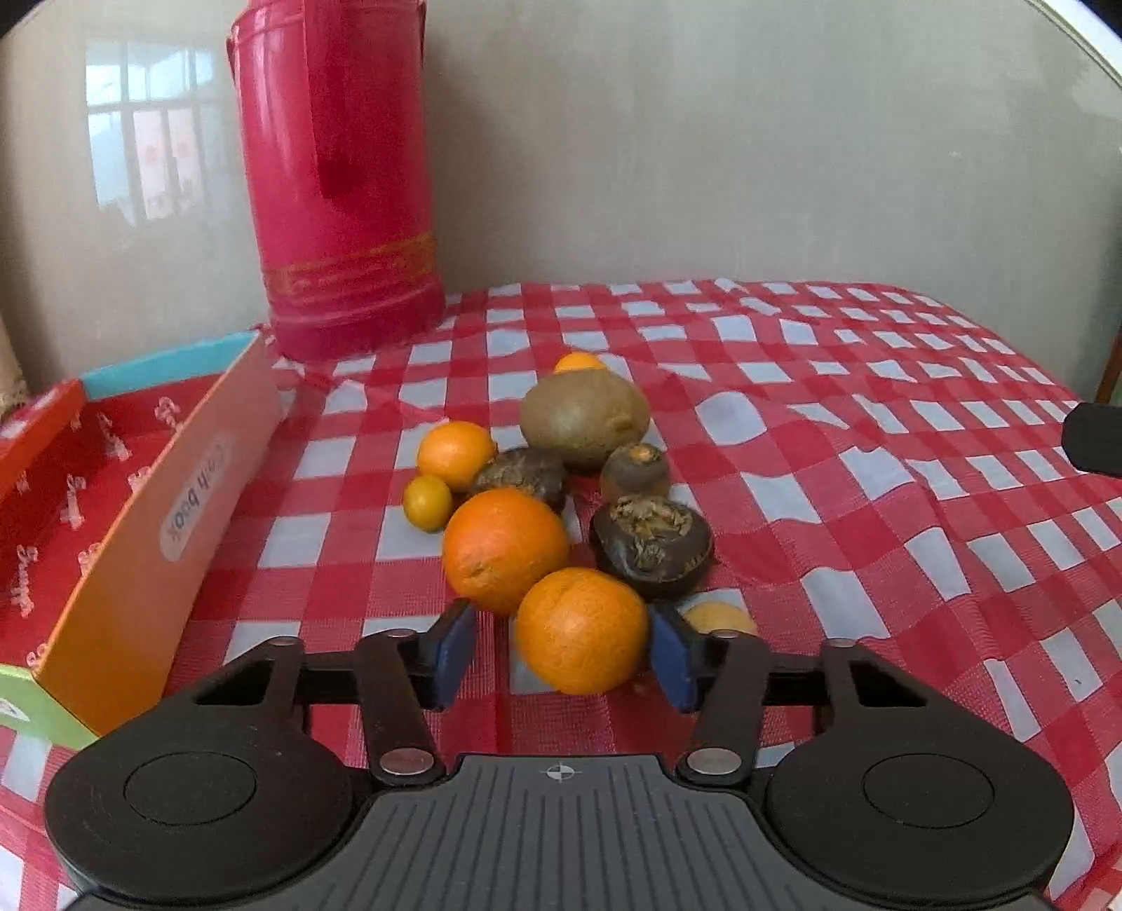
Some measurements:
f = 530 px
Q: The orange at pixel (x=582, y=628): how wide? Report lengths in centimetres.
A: 3.9
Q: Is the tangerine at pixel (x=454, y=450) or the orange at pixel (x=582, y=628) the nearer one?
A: orange
